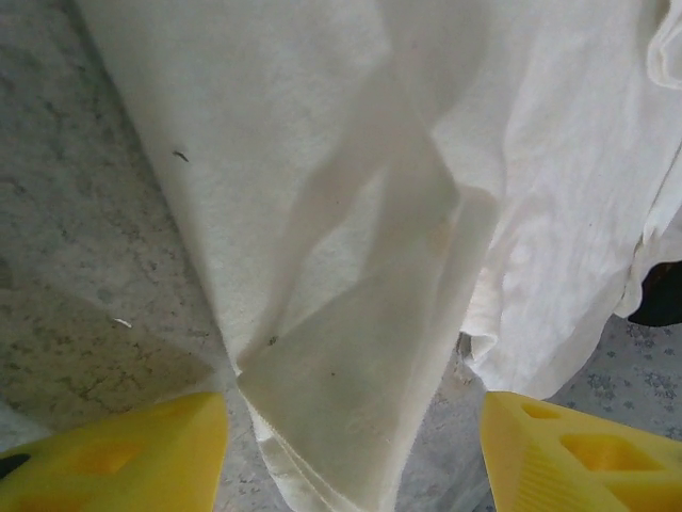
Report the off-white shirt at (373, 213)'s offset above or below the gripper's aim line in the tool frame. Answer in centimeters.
up by 3.9 centimeters

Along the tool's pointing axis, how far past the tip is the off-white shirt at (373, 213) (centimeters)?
about 2.3 centimeters

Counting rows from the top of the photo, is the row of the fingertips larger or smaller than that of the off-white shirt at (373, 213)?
larger

